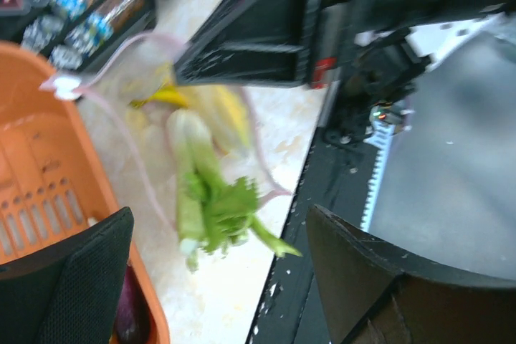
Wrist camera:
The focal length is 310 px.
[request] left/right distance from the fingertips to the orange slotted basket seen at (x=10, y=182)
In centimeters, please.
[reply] left 28.6cm
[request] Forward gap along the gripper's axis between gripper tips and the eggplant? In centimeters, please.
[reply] ~2.0cm
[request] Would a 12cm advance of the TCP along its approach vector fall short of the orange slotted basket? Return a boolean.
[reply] true
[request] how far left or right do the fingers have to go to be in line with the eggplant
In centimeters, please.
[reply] left 10.4cm
